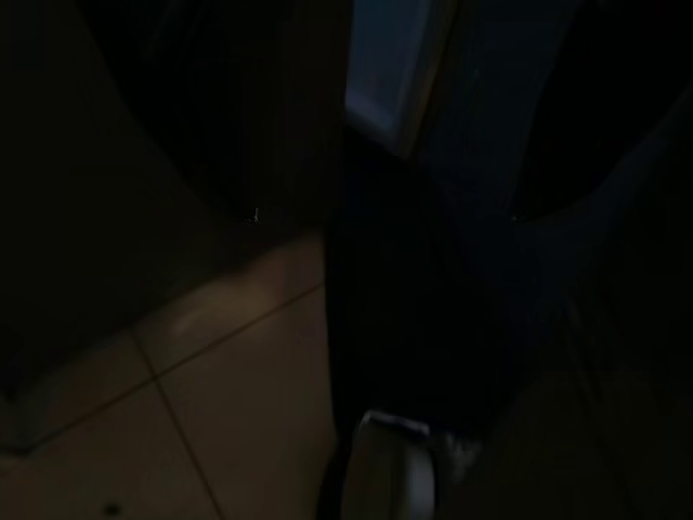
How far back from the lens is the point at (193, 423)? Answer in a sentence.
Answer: The camera is 65.8 centimetres from the point at (193, 423).
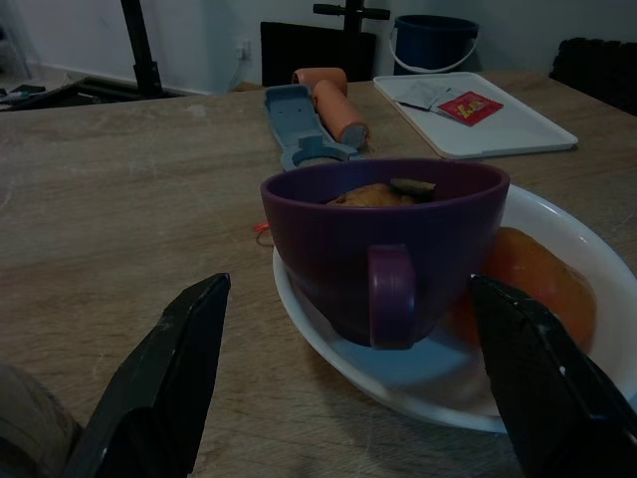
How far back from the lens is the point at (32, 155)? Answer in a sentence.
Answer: The camera is 35.4 centimetres from the point at (32, 155).
